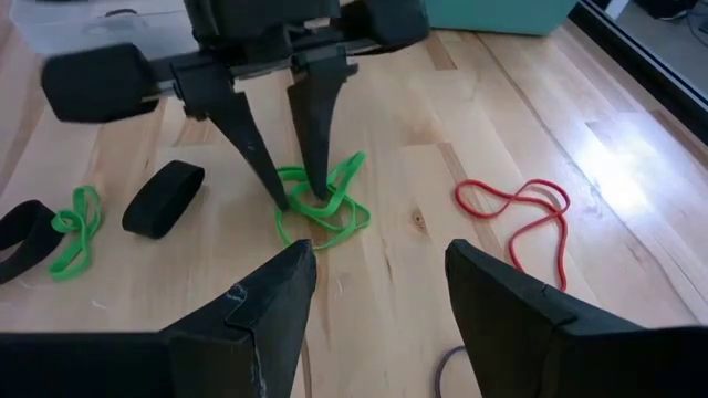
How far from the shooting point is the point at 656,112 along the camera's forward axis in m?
0.33

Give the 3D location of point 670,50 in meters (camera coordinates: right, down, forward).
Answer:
(1.894, -0.861, 2.119)

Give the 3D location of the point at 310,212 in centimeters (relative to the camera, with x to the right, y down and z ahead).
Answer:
(-2.7, 1.1, 22.8)

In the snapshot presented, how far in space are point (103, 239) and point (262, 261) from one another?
0.311ft

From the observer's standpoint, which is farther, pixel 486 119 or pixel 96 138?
pixel 486 119

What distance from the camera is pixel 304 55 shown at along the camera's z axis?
19.0 centimetres

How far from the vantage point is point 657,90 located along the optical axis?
0.34 meters

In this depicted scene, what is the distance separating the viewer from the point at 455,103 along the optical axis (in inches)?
12.36

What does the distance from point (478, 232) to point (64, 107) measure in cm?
22.6

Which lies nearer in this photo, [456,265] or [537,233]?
[456,265]

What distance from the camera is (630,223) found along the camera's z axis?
248mm

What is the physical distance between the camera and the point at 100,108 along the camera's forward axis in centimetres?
15.1

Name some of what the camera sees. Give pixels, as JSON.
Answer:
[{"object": "green band", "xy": [323, 210]}]

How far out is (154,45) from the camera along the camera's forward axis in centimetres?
25.8

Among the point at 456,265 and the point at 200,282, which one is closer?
the point at 456,265

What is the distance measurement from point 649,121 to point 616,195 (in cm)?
11.4

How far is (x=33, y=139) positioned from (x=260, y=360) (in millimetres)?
290

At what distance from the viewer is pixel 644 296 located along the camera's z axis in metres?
0.21
